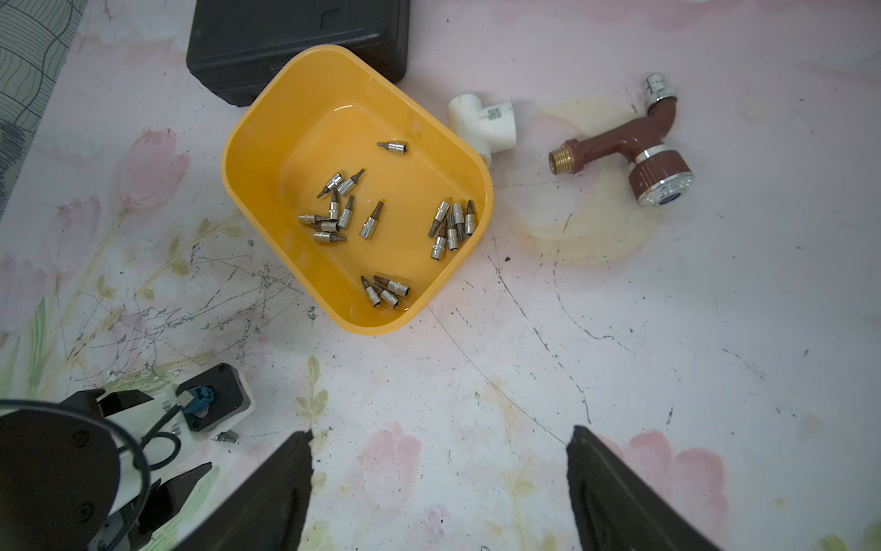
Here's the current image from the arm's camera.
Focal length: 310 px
Along the gripper's pointing direction, the brown tap lies ahead of the fingertips by 207 mm.
Distance from the claw tips to the storage box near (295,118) is estimated at 335 mm.
Aligning the fingers with the brown tap, as seen in the wrist camera, takes a vertical move of 60 mm up.
The lateral correction needed for the black hard case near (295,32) is to the left.
To center on the brown tap, the arm must translate right.
From the hand's current position, the white plastic pipe tee is to the right.
Moving straight along its axis, the tool tip reaches the level of the black hard case after 296 mm.
